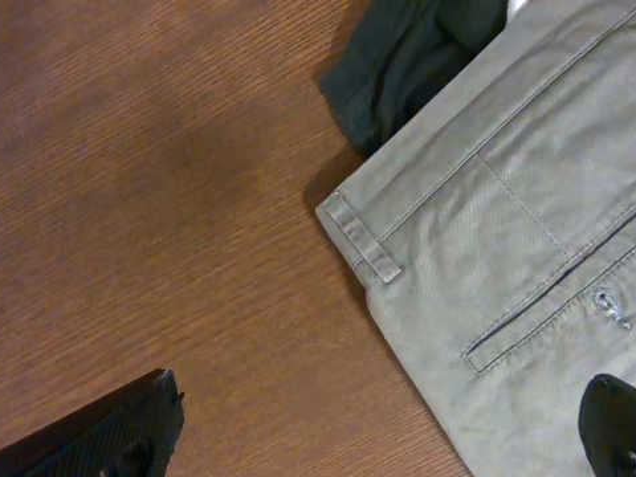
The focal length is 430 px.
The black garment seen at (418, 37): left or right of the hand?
right
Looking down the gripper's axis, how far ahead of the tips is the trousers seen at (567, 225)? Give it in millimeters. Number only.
115
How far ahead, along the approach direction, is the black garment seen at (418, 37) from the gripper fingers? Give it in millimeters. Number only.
174
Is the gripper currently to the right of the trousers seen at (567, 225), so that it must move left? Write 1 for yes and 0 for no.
0
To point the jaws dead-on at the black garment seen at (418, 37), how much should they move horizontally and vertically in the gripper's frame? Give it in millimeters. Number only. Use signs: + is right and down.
[18, -73]
